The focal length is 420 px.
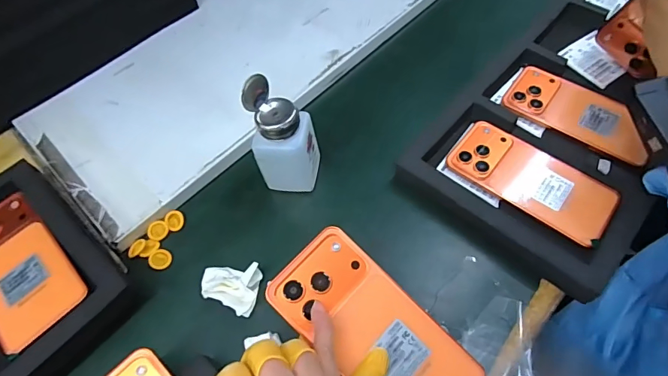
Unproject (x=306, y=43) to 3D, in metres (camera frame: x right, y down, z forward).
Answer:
(-0.034, -0.194, 0.559)

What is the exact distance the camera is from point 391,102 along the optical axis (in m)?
0.493

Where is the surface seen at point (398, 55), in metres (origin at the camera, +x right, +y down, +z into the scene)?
(0.085, -0.172, 0.531)

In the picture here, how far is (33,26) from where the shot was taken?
0.510 m

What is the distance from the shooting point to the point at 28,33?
0.512 meters

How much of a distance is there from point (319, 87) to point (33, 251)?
0.340 m

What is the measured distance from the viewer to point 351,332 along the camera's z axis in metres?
0.312

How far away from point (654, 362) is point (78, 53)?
0.791 meters

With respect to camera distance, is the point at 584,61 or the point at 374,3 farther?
the point at 374,3

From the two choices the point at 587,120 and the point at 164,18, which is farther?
the point at 164,18

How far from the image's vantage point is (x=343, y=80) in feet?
1.687

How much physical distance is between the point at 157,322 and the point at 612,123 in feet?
1.681

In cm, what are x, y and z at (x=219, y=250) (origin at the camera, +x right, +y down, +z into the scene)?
(-11.5, 6.3, 44.0)

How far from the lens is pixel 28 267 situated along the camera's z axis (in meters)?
0.422

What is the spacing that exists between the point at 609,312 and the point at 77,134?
70.5 cm

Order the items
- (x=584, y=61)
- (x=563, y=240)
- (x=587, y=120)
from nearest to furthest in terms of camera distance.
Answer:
1. (x=563, y=240)
2. (x=587, y=120)
3. (x=584, y=61)

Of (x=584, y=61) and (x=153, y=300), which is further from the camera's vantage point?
(x=584, y=61)

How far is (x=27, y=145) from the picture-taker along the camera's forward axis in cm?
53.5

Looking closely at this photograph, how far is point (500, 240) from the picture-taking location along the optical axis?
422 mm

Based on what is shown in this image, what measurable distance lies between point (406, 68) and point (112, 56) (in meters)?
0.400

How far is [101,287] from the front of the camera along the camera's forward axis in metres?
0.386

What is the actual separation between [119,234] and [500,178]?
15.48 inches

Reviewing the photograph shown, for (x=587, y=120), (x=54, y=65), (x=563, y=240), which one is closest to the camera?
(x=563, y=240)
